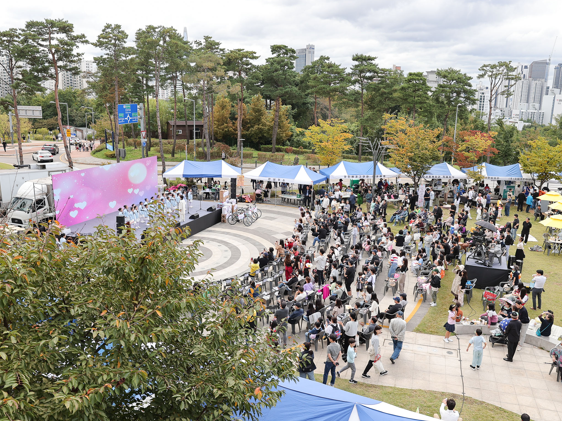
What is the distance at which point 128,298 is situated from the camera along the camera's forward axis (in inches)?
181

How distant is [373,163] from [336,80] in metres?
23.2

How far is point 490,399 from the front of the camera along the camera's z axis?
8.66m

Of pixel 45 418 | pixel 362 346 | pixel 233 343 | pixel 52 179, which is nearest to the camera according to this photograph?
pixel 45 418

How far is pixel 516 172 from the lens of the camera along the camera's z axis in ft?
92.1

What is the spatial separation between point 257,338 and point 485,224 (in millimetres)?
13286

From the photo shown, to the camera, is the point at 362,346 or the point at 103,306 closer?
the point at 103,306

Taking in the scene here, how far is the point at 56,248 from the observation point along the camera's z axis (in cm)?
464

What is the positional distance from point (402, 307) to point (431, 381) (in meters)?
1.99

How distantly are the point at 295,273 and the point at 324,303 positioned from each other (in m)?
1.88

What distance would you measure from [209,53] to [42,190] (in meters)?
27.2

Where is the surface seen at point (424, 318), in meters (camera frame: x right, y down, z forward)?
(4.56, 3.44, 12.61)

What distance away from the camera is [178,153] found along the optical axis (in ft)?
181

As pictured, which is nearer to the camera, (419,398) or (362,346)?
(419,398)

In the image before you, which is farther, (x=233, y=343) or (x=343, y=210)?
(x=343, y=210)

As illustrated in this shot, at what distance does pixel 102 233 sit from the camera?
17.1 ft

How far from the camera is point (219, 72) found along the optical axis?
40.7 meters

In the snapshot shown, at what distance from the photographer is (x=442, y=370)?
32.3 ft

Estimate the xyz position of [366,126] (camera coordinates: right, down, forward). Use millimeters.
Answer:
(11265, -10973, 52139)

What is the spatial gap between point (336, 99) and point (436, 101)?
12206 mm

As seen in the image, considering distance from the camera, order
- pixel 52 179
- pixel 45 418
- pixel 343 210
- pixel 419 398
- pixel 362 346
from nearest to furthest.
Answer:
pixel 45 418 < pixel 419 398 < pixel 362 346 < pixel 52 179 < pixel 343 210

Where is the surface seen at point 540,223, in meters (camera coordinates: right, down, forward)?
(13.91, 0.68, 20.88)

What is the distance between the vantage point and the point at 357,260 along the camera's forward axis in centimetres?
1514
